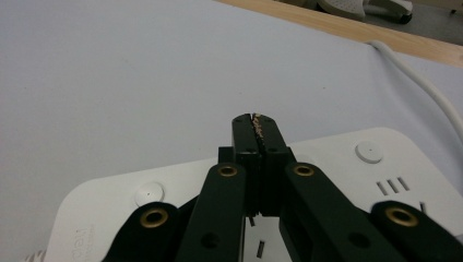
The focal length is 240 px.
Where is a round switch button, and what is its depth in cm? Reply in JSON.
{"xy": [368, 151], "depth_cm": 13.9}
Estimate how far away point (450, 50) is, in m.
0.301
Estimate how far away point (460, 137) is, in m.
0.175
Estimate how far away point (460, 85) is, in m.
0.230
